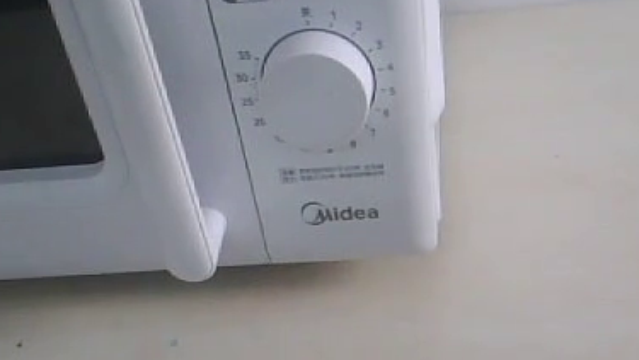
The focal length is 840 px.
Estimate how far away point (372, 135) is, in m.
0.360
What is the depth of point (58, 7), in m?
0.306
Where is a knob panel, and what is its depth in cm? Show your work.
Pixel: (316, 92)
Edge pixels: (297, 147), (335, 34)
Size in the image = √((335 − 297)² + (147 − 34)²) = 119 px
True size ≈ 5.1 cm
Depth = focal length × true size ÷ size in the image = 840 × 5.1 ÷ 119 = 36.0 cm
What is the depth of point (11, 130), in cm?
36.8
